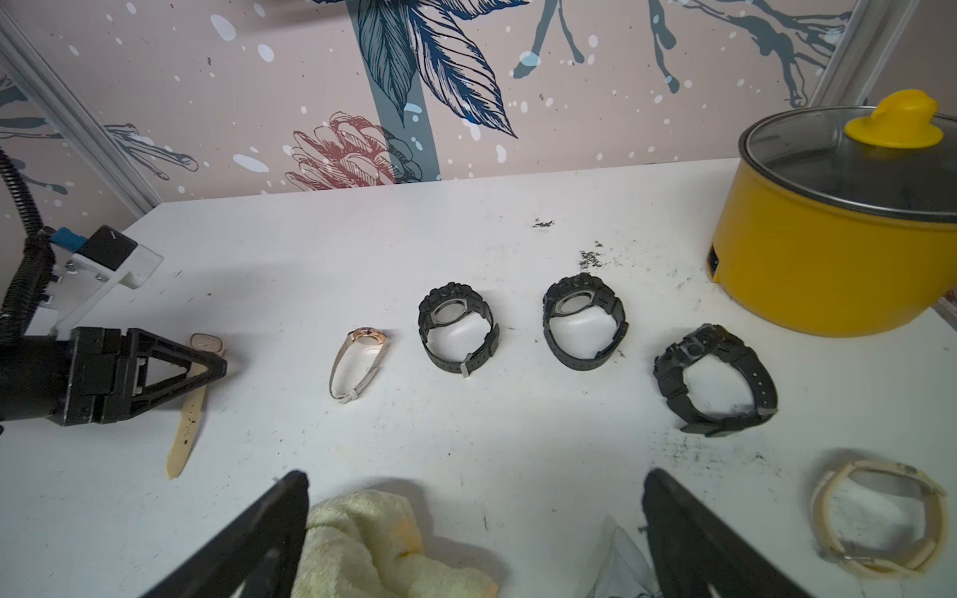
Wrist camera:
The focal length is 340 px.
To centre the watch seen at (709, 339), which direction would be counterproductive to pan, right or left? left
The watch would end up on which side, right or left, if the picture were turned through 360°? right
